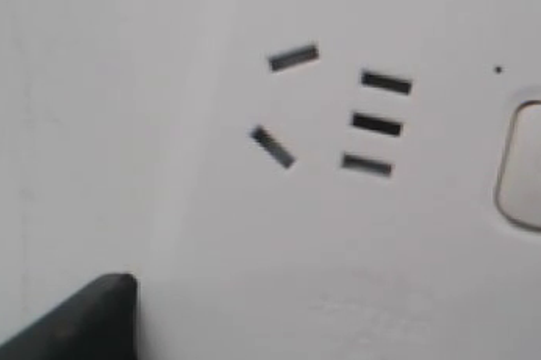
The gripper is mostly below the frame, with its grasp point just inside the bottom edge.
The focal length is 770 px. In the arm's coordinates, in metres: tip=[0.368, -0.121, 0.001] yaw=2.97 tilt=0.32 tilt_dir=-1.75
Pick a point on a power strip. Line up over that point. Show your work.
Power strip: at (404, 251)
Spot straight below the gripper: (378, 358)
Offset right in the image ~ 0.003 m
Offset up in the image ~ 0.019 m
Image right, in the arm's axes = (cos(yaw), sin(yaw)) = (cos(2.97), sin(2.97)) = (-0.985, 0.171)
Image up, in the arm's axes = (-sin(yaw), cos(yaw)) = (-0.171, -0.985)
Move = offset right * image right + offset up * image up = 0.003 * (-0.985, 0.171) + 0.019 * (-0.171, -0.985) = (-0.006, -0.018) m
Target = tip + move = (0.368, -0.121) + (-0.006, -0.018) = (0.362, -0.139) m
Length of the move = sqrt((-0.006)**2 + (-0.018)**2) = 0.019 m
Lined up before moving (within 0.02 m)? 0.019 < 0.02, so yes
